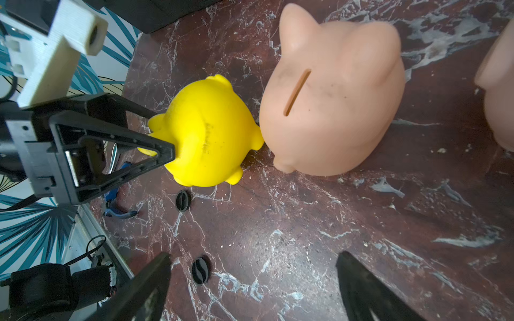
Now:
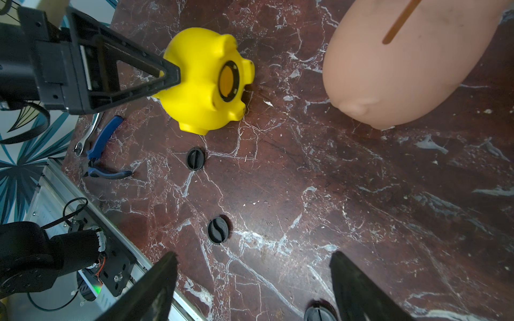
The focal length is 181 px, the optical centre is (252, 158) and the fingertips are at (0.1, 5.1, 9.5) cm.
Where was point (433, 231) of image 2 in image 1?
[396, 284]
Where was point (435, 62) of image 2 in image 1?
[332, 129]
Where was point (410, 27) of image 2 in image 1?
[301, 102]
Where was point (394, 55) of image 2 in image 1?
[295, 125]
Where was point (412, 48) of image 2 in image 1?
[306, 120]
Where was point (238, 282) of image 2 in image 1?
out of view
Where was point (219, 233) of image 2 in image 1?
[201, 274]
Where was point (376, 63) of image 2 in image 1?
[284, 131]
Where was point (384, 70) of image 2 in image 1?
[290, 138]
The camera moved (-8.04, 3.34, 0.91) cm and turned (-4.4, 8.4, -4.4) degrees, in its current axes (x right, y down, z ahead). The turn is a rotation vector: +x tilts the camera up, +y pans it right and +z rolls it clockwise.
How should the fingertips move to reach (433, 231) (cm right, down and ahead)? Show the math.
Same point in image 1: (396, 284)
Lens distortion: small
Corrected for the turn = (396, 284) rotated by (4.4, -8.4, 4.4) degrees = (344, 263)
Shift in x = 344 - 433 = -89 px
Pixels from centre = 344 - 252 = 92 px
Depth = (focal length · move right - pixels from centre · move ahead) / shift = (181 · (-8.04) - 92 · 0.91) / (-89) = (-1455.24 - 83.72) / (-89) = -1538.96 / (-89) = 17.3 cm
Right of the camera ≈ 17.4 cm
Down from the camera ≈ 6.6 cm
From the fingertips = (right, down, depth) - fingertips = (17.4, 6.6, 17.3) - (0.1, 5.1, 9.5) = (17.3, 1.5, 7.8) cm
Would the fingertips close on that exact spot? no
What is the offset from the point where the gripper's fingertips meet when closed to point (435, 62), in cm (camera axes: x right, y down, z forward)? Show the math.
Same point in image 1: (332, 129)
Lens distortion: small
Corrected for the turn = (332, 129) rotated by (4.4, -8.4, 4.4) degrees = (305, 121)
Shift in x = 305 - 435 = -130 px
Pixels from centre = 305 - 252 = 53 px
Depth = (focal length · move right - pixels from centre · move ahead) / shift = (181 · (-8.04) - 53 · 0.91) / (-130) = (-1455.24 - 48.23) / (-130) = -1503.47 / (-130) = 11.6 cm
Right of the camera ≈ 11.8 cm
Down from the camera ≈ -5.8 cm
From the fingertips = (right, down, depth) - fingertips = (11.8, -5.8, 11.6) - (0.1, 5.1, 9.5) = (11.7, -10.9, 2.1) cm
Would the fingertips close on that exact spot? no
